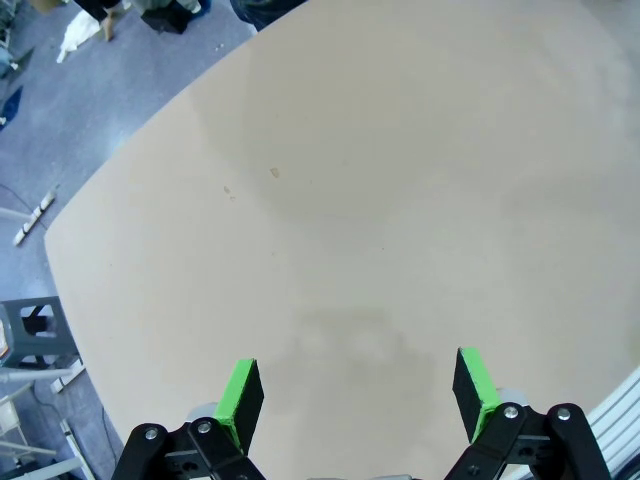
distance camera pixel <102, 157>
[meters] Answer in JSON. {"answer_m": 1.567}
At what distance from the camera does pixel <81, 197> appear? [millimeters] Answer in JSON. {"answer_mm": 443}
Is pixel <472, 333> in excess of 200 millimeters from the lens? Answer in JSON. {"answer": true}
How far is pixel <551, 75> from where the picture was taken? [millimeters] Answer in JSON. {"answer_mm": 313}
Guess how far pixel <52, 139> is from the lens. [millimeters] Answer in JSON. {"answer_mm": 1717}
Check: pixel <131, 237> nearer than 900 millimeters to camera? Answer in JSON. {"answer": true}
